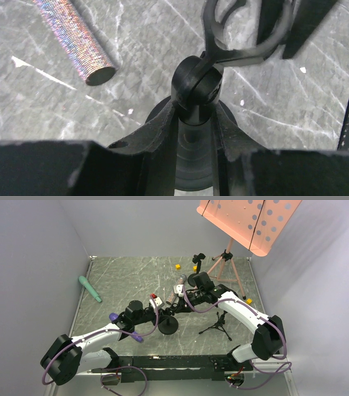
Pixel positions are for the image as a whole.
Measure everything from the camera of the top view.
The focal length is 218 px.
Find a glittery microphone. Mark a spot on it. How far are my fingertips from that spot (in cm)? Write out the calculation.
Where the fingertips would meet: at (196, 105), depth: about 14.9 cm
Glittery microphone: at (63, 18), depth: about 26.7 cm
Forward = object depth - fingertip depth = 26.7 - 14.9 = 11.8 cm
Right of the fingertips: about -17.1 cm
Down from the fingertips: about -9.4 cm
Distance = sqrt(forward^2 + right^2 + down^2) = sqrt(11.8^2 + (-17.1)^2 + (-9.4)^2) = 22.8 cm
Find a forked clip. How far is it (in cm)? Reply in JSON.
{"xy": [210, 33], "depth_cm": 9.7}
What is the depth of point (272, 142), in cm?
27.2
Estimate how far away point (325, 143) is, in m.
0.277
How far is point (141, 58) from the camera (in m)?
0.298
